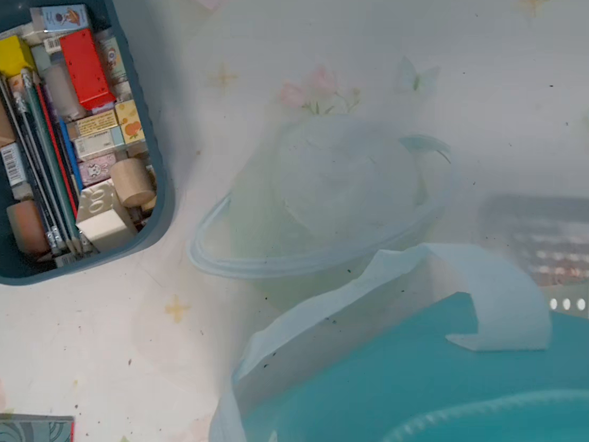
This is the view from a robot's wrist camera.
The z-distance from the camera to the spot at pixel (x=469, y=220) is 35.1 cm.
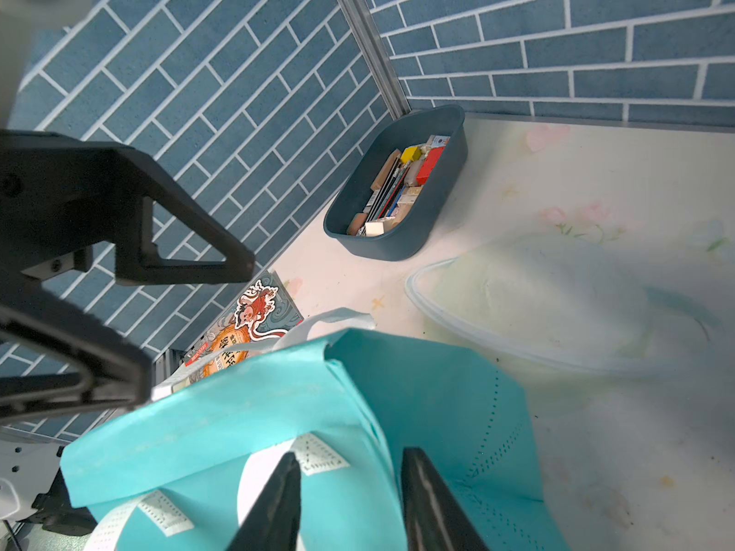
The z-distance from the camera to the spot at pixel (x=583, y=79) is 42.7 cm.
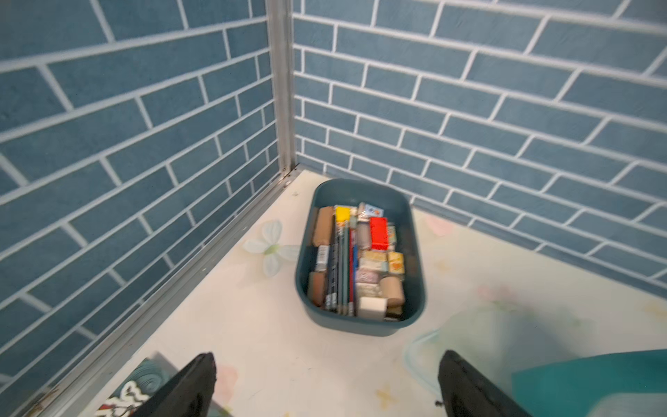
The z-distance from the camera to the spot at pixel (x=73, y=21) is 21.6 cm.
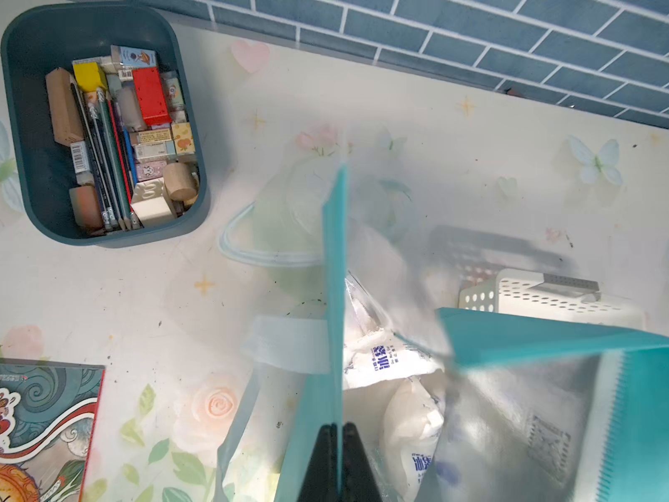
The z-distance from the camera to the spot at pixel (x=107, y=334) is 31.1 cm.
